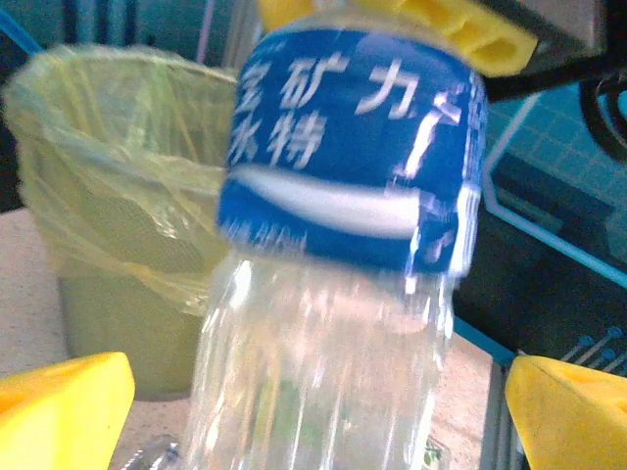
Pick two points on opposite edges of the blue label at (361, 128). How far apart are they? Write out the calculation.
Real size: about 4.4 cm
Edges: (341, 260), (377, 32)
Size in pixels = sqrt((377 - 341)^2 + (260 - 32)^2) = 231 px
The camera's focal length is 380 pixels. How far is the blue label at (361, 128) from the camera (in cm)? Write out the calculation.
Distance from the camera = focal length * real size / size in pixels = 380 * 4.4 / 231 = 7.2 cm
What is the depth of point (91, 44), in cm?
50.6
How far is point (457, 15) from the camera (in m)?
0.082
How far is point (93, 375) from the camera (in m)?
0.079
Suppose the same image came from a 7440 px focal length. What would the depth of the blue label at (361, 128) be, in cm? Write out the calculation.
Distance from the camera = focal length * real size / size in pixels = 7440 * 4.4 / 231 = 141.7 cm
